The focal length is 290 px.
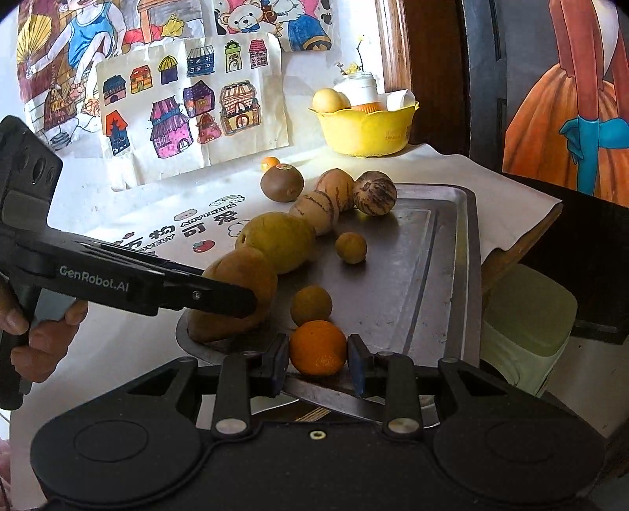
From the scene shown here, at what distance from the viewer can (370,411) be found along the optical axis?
11.7 cm

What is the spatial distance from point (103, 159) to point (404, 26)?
64.2 cm

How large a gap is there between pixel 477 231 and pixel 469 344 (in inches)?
5.19

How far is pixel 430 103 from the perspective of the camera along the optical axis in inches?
21.85

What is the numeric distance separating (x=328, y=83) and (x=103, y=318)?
61.2 centimetres

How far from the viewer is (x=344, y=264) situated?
0.254 m

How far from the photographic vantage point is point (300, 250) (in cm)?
23.9

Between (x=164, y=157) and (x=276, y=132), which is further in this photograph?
(x=276, y=132)

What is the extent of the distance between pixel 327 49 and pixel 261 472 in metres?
0.702

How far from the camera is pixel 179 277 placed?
12.8cm

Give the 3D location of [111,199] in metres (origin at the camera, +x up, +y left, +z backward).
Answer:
(0.134, 0.386, -0.440)

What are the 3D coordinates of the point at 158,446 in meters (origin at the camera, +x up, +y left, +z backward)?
(-0.035, 0.032, -0.044)

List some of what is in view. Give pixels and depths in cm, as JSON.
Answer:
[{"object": "orange", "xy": [318, 347], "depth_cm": 13.5}]

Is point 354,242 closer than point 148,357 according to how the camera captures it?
No

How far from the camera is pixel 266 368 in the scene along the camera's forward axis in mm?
98

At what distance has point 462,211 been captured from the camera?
28.0 centimetres

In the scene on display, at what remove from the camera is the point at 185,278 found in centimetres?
13.1

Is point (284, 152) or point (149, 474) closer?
point (149, 474)
